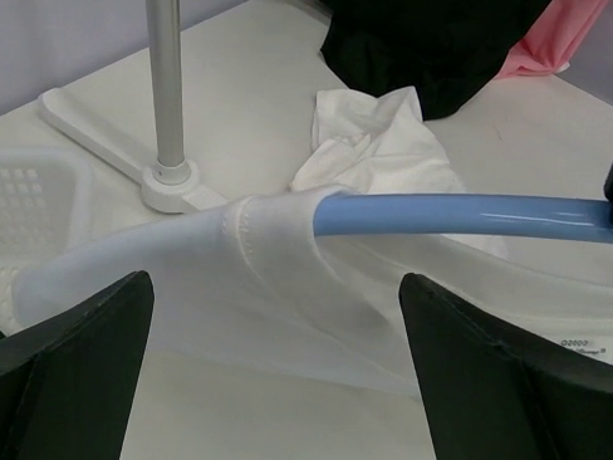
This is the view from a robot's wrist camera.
Distance to the surface at (5, 200) exceeds distance to the white t-shirt @ (177, 260) by how much? In cm, please. A rough figure will do. Answer in a sentence.
Subtracting the depth of the white t-shirt @ (177, 260) from that of the surface at (5, 200) gives 24 centimeters.
Distance to the surface at (261, 93) exceeds distance to the surface at (243, 211) by how much? In cm, please. A rough figure will do. Answer in a sentence.
Subtracting the depth of the surface at (243, 211) from that of the surface at (261, 93) gives 46 centimeters.
Distance to the surface at (116, 77) exceeds distance to the surface at (59, 155) by how much? In cm, please. A rough figure will do. Answer in a sentence.
Subtracting the depth of the surface at (59, 155) from that of the surface at (116, 77) gives 21 centimeters.
Distance to the surface at (591, 142) exceeds distance to the surface at (450, 196) by how much? In cm, please. A rough figure will do. Answer in a sentence.
Subtracting the depth of the surface at (450, 196) from that of the surface at (591, 142) gives 49 centimeters.
distance from the white t-shirt @ (177, 260) to the surface at (5, 200)? In cm, please. A rough figure will do. Answer in a sentence.
Measured in 3D, the distance from the white t-shirt @ (177, 260) to the surface at (5, 200) is 31 centimeters.
How much is the distance from the surface at (59, 155) to the surface at (116, 77)? In cm, please. A rough figure will do. Answer in a sentence.
The actual distance between the surface at (59, 155) and the surface at (116, 77) is close to 25 centimeters.
If you measured straight from the surface at (591, 142) to the surface at (243, 211) with a ruler, what would you get? In cm, please. A rough figure will do. Answer in a sentence.
As the crow flies, the surface at (591, 142) to the surface at (243, 211) is 61 centimeters.
how far is the surface at (450, 196) from the surface at (261, 93) in real life
In cm, please. A rough figure will do. Answer in a sentence.
From the surface at (261, 93) to the surface at (450, 196) it is 50 centimeters.
